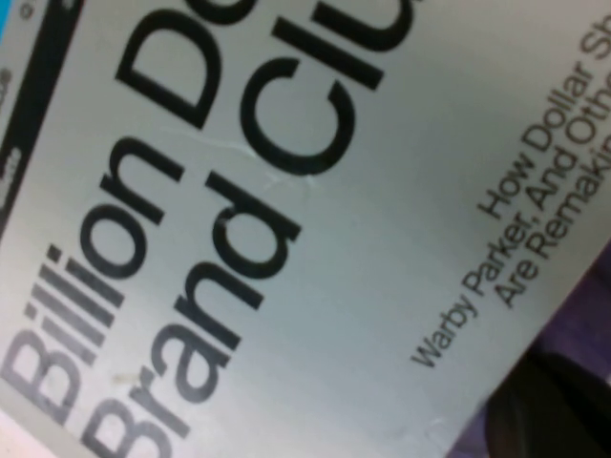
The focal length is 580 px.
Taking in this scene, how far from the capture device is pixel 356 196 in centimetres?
11.8

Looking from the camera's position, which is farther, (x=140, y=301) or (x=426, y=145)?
(x=140, y=301)

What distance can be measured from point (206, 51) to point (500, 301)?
0.262 feet

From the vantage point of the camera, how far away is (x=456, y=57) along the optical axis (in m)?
0.108

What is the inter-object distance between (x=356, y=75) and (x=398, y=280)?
0.042 meters

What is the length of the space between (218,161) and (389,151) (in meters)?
0.038

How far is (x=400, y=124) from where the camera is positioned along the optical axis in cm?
11.3

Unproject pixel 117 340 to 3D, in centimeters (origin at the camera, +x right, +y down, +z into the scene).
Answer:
(-4.7, 2.5, 14.8)

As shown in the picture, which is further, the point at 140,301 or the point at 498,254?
the point at 140,301

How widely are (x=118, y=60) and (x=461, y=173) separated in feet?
0.264

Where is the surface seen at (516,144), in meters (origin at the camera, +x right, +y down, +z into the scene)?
(0.039, -0.018, 0.107)

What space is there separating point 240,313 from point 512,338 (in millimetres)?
59

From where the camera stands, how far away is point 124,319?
0.478ft

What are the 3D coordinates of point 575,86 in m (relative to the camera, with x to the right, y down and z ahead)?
(0.048, -0.027, 0.103)

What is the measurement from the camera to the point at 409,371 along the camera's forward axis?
0.403ft

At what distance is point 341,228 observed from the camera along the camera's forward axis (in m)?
0.121

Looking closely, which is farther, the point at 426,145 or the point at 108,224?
the point at 108,224

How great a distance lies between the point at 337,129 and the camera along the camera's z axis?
117 mm

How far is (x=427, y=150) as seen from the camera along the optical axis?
11.2 cm

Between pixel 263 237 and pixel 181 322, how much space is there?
31mm

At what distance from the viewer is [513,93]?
0.106 metres
